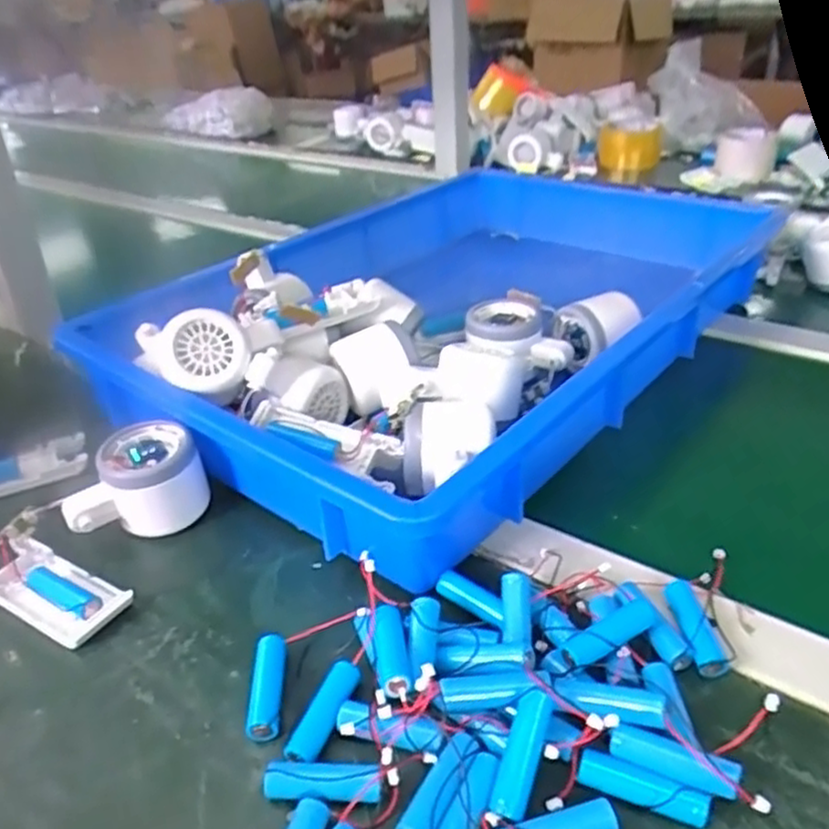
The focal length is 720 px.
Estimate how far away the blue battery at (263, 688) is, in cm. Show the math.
Opposite edges: (271, 633), (260, 742)
True size ≈ 5.2 cm
Apparent size = sqrt((271 - 260)^2 + (742 - 633)^2) = 110 px
Depth = focal length * true size / apparent size = 720 * 5.2 / 110 = 34.0 cm
